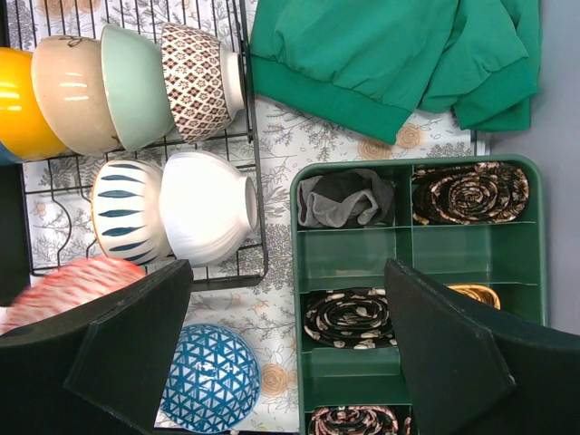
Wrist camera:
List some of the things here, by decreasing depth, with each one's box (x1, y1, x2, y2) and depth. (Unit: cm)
- black wire dish rack: [0, 0, 268, 291]; 42.3 cm
- rolled patterned belt: [304, 287, 397, 349]; 38.5 cm
- blue patterned bowl: [161, 324, 261, 434]; 38.0 cm
- green plastic organizer box: [291, 155, 547, 434]; 37.5 cm
- rolled patterned belt: [412, 162, 529, 225]; 37.1 cm
- green folded garment: [251, 0, 539, 143]; 36.4 cm
- gray folded sock: [298, 169, 394, 228]; 35.4 cm
- yellow bowl: [0, 47, 66, 160]; 33.4 cm
- light green bowl: [102, 24, 174, 151]; 31.7 cm
- brown patterned bowl: [161, 23, 244, 143]; 31.5 cm
- white bowl: [92, 160, 170, 266]; 31.3 cm
- white bowl: [160, 150, 257, 267]; 31.1 cm
- beige bowl: [32, 36, 120, 155]; 31.0 cm

